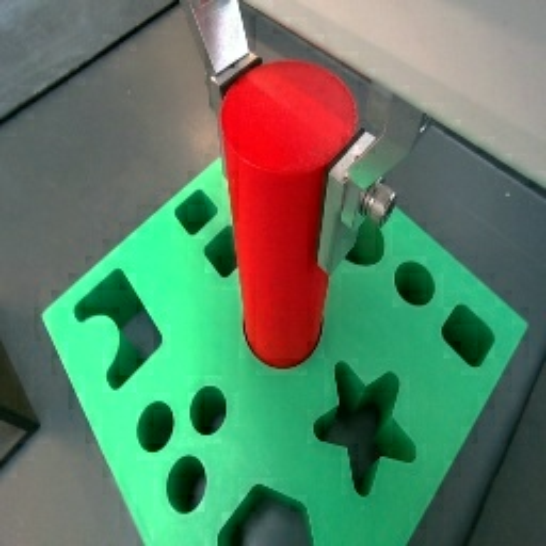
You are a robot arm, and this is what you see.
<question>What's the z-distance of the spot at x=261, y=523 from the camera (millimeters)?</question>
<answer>Around 208 mm</answer>
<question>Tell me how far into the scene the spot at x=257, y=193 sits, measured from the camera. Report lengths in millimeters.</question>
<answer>Around 119 mm</answer>
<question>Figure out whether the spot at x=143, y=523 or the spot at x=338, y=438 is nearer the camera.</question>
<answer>The spot at x=143, y=523</answer>
